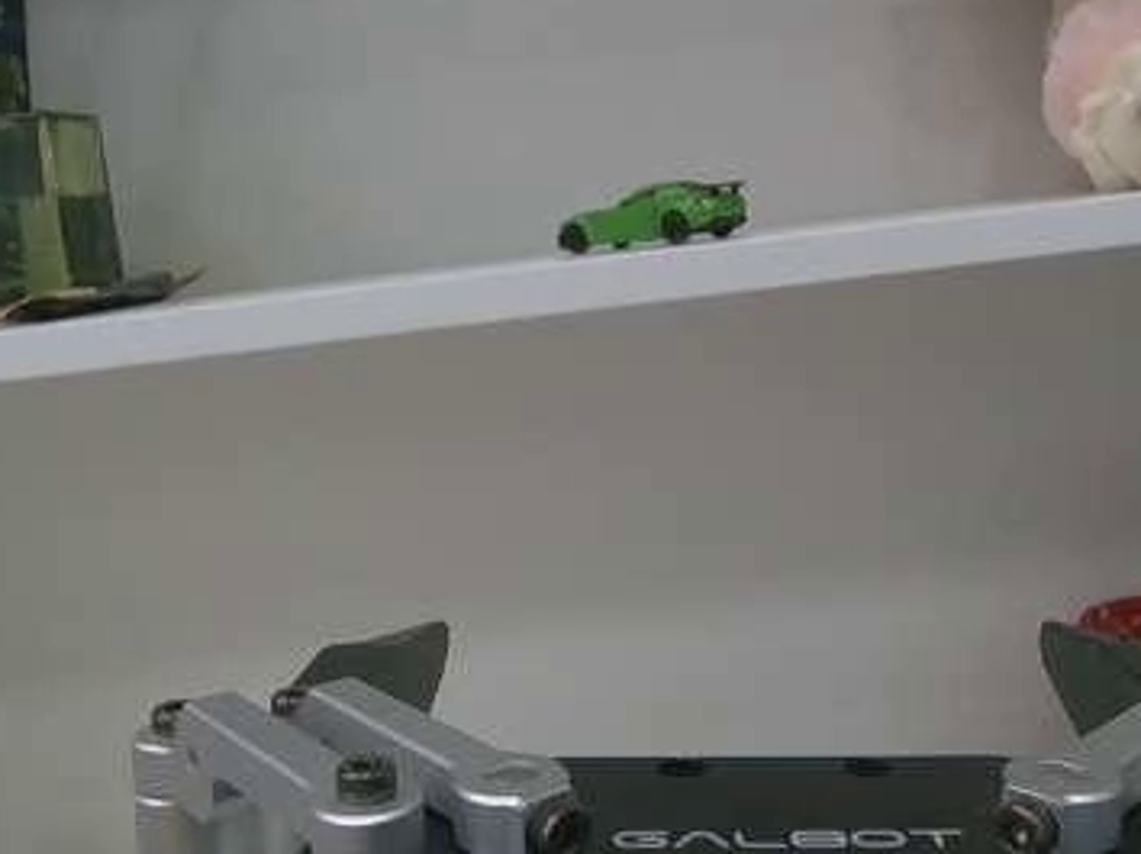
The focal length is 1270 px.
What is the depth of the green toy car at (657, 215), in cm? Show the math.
Physical span ≈ 7.9 cm
Edges: (560, 229), (745, 203)
Apparent span = √((745 − 560)² + (229 − 203)²) = 187 px
Distance from the camera = focal length × physical span / apparent span = 1270 × 7.9 / 187 = 53.7 cm
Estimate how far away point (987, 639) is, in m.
0.716
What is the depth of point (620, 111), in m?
0.678
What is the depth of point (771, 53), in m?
0.678
